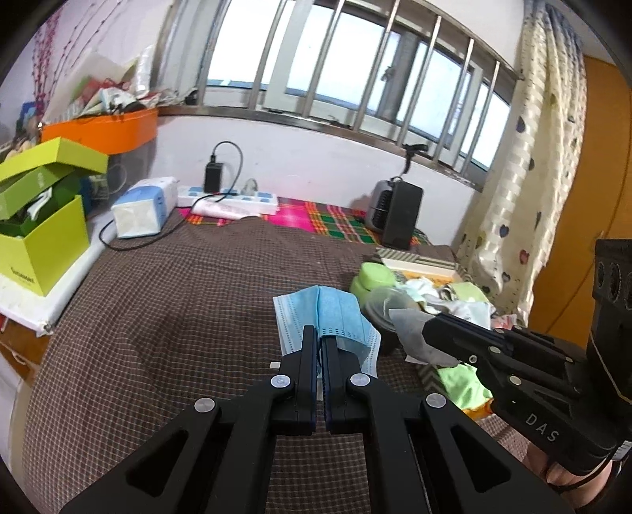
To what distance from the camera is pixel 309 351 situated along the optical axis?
0.318 ft

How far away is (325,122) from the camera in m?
0.571

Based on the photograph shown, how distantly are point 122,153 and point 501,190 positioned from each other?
1.045 m

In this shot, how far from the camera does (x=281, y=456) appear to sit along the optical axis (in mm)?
161

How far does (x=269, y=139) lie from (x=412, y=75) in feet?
1.668

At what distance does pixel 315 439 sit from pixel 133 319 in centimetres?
23.6

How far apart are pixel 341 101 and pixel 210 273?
0.570 m

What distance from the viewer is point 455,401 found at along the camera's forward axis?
8.76 inches

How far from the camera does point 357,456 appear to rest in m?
0.172

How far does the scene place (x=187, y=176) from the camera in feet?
1.811

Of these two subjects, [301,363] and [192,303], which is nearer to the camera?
[301,363]

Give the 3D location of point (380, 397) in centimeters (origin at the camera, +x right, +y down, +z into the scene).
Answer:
(2.1, 4.1, 6.8)

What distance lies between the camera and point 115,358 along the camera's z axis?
17.5 cm

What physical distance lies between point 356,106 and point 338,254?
1.493ft

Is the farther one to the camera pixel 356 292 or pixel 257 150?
pixel 257 150

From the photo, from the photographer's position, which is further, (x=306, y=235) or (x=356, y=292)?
(x=306, y=235)

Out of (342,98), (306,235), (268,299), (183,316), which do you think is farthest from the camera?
(342,98)

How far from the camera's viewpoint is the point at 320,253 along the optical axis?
0.430 metres

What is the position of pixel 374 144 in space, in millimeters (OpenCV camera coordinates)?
(162, -341, 593)

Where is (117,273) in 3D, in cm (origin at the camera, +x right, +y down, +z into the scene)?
(-28.3, 0.7, 26.3)

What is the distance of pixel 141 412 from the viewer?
0.490 feet

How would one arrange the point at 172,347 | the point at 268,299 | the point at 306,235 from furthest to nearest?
the point at 306,235, the point at 268,299, the point at 172,347

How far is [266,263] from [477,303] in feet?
1.154
